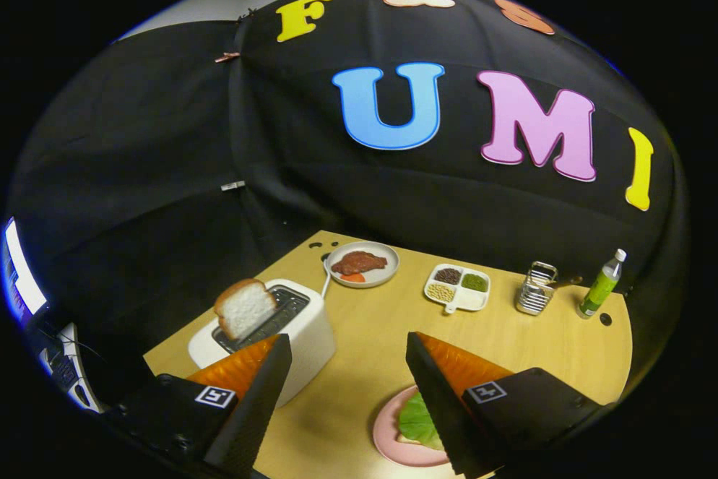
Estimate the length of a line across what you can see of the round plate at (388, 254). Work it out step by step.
Real size: about 21.1 cm
Edges: (325, 269), (399, 260)
Size in the image = sqrt((399 - 325)^2 + (269 - 260)^2) = 75 px
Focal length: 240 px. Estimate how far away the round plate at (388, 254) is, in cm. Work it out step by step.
Depth = focal length * real size / size in the image = 240 * 21.1 / 75 = 67.5 cm
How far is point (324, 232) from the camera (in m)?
0.931
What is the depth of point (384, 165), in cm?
66.6
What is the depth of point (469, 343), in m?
0.385
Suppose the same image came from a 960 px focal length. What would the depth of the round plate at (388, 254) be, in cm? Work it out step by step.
Depth = focal length * real size / size in the image = 960 * 21.1 / 75 = 270.1 cm
